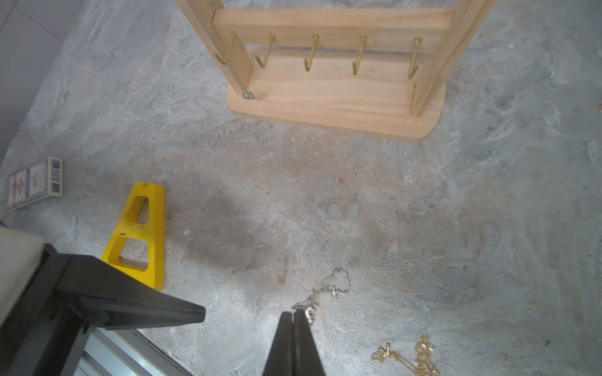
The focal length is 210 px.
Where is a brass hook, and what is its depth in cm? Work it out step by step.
Pixel: (316, 37)
Endpoints: (305, 68), (315, 34)
Size in the image = sqrt((315 - 305)^2 + (68 - 34)^2) = 35 px
True size ≈ 3.1 cm
Distance from the camera = focal length * true size / size in the image = 210 * 3.1 / 35 = 18.6 cm
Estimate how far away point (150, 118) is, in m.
0.33
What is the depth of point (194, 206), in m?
0.29
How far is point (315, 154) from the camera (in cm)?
25.9
